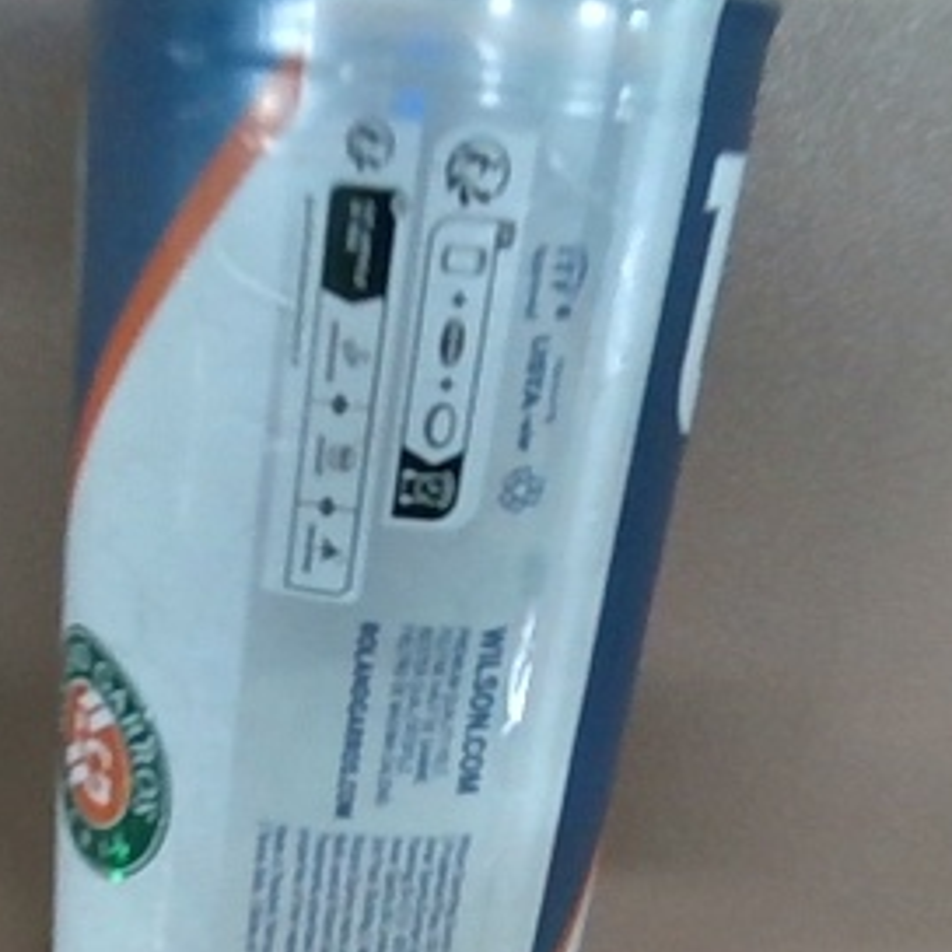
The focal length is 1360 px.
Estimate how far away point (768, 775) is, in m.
0.218
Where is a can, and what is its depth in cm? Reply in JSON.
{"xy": [379, 687], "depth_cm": 14.4}
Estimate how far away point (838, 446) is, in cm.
19.6
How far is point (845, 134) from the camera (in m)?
0.180
